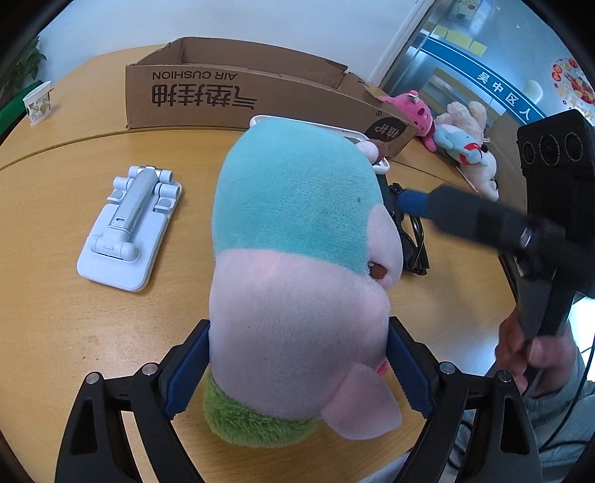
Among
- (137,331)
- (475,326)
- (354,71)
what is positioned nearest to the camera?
(137,331)

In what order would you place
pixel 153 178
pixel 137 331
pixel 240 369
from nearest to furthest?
pixel 240 369
pixel 137 331
pixel 153 178

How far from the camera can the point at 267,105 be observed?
0.727 ft

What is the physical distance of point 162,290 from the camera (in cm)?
13.7

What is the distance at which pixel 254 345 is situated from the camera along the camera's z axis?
79 millimetres

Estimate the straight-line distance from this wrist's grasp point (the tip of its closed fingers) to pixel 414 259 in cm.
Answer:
15.2

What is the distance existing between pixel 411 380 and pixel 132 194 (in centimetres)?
20.7

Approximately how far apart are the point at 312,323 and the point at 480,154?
727 mm

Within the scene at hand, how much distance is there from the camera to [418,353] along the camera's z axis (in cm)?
7.4

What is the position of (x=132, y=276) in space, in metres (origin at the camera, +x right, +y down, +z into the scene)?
(-0.109, 0.012, 0.122)

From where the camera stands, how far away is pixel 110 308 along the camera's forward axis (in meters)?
0.115

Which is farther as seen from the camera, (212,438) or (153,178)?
(153,178)

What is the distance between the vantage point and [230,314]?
0.081m

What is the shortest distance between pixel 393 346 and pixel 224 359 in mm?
72

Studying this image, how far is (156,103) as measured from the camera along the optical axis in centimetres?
17.0

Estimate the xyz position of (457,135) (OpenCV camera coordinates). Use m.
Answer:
(0.467, -0.358, 0.474)

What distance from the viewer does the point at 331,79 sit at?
1.548 feet

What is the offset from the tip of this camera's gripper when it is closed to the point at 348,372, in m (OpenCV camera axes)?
(0.021, 0.012, -0.047)

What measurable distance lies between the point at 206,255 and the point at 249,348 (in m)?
0.103

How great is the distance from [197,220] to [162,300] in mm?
72

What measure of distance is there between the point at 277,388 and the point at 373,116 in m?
0.325

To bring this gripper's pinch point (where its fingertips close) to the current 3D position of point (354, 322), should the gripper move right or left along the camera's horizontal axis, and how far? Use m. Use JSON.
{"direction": "right", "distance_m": 0.022}

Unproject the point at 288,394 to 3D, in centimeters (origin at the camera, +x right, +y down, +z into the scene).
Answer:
(-0.4, 5.6, 8.1)

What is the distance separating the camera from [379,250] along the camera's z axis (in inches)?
3.58

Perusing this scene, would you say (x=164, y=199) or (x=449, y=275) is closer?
(x=164, y=199)

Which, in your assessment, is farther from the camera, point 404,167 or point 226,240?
point 404,167

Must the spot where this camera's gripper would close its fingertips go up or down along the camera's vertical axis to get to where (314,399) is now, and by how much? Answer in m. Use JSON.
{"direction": "down", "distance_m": 0.025}
